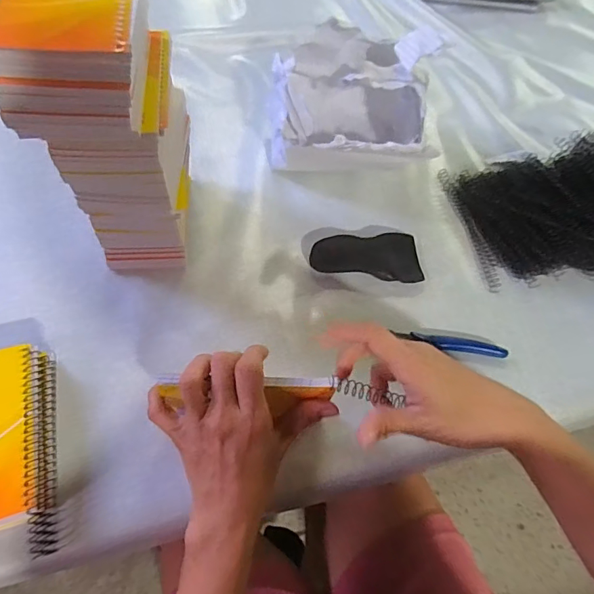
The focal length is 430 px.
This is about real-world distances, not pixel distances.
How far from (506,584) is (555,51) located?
3.768 ft

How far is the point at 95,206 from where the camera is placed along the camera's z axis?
368 millimetres

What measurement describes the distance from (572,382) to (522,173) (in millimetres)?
249

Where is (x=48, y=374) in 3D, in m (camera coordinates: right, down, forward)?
(-0.219, 0.067, 0.372)

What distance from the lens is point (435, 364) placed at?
306mm

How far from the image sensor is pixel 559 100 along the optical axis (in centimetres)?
66.7

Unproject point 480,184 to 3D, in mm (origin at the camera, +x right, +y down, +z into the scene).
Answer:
(223, -139, 539)

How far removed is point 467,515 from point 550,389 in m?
0.878

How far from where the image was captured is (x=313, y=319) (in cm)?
43.2

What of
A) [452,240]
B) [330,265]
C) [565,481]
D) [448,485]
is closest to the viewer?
[565,481]

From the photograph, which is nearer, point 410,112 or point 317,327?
point 317,327

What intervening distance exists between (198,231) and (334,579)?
0.410m

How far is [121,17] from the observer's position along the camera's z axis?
258 millimetres

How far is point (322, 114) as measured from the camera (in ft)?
1.849

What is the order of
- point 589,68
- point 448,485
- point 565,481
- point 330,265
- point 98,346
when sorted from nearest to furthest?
point 565,481
point 98,346
point 330,265
point 589,68
point 448,485

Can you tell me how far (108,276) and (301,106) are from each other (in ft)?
0.874

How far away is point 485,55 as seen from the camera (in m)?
0.714

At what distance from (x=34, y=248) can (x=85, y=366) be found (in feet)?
0.534

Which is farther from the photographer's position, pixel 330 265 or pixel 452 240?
pixel 452 240

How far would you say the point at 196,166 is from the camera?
517 mm

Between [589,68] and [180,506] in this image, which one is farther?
[589,68]

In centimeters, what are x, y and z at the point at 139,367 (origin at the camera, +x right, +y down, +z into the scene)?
(-14.8, 6.5, 39.9)

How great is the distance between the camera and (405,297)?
1.509ft
